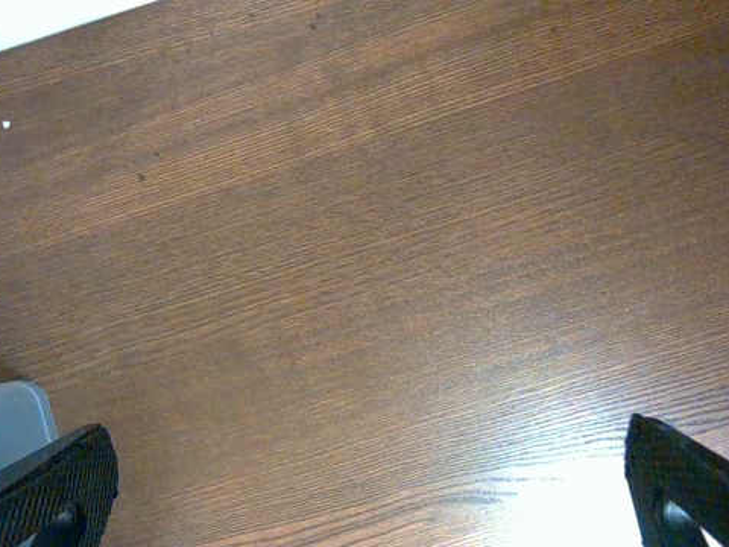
Query: How distant is pixel (453, 398) from pixel (41, 117) (cm)? Format: JSON
Result: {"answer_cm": 36.8}
Query: How distant is pixel (544, 339) from pixel (204, 266) (cm)? Format: JSON
Result: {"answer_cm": 25.2}
Query: How distant is pixel (413, 266) from pixel (309, 366) (cm)? Format: JSON
Result: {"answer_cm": 10.5}
Query: distance from camera to pixel (41, 117) (cm)? Format: JSON
Result: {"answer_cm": 35.7}
Query: Estimate how far from the lens pixel (544, 339) is. Answer in cm. Format: JSON
Result: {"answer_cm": 35.9}
